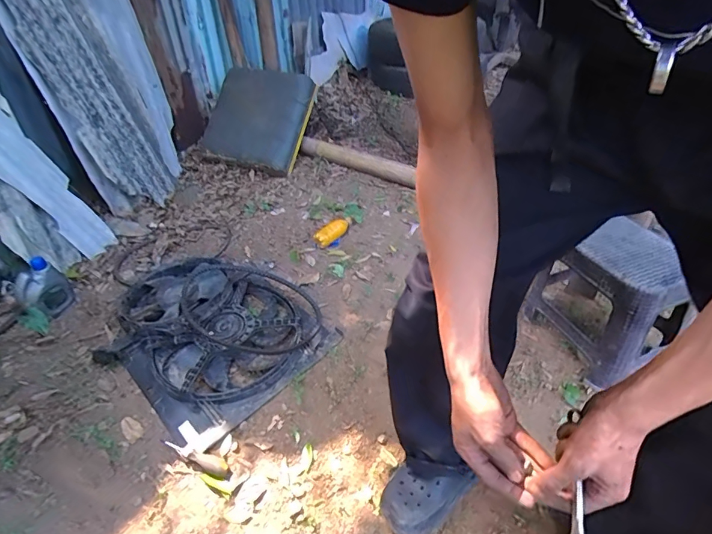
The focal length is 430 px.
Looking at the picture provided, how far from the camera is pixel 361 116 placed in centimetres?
236.3

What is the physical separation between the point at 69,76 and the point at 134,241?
0.573 meters

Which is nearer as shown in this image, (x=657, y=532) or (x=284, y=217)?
(x=657, y=532)

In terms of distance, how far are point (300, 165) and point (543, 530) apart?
1.635 m

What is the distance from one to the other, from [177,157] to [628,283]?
5.986 feet

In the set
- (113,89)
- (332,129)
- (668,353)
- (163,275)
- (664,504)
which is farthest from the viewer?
(332,129)

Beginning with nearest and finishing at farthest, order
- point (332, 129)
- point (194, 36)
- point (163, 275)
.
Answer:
point (163, 275), point (194, 36), point (332, 129)

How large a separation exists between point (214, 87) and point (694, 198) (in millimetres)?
2132

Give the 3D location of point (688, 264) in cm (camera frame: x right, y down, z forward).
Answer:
(37.9, -0.3, 48.7)

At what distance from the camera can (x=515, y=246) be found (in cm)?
53.0

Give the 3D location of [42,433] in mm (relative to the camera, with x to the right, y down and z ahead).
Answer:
(-717, 381, 981)

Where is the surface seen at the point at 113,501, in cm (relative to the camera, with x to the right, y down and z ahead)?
(-49.6, 47.9, 87.5)

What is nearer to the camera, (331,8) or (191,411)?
(191,411)

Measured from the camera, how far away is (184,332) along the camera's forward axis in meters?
1.132

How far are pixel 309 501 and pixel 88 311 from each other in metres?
0.938

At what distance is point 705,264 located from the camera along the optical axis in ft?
1.552

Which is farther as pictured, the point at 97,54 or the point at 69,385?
the point at 97,54

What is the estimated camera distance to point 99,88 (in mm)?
1462

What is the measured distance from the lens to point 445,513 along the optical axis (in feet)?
2.647

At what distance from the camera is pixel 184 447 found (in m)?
0.950

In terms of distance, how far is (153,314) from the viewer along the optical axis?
1250 mm

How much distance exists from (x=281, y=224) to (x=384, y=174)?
1.690ft

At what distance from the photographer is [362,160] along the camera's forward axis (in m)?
1.897
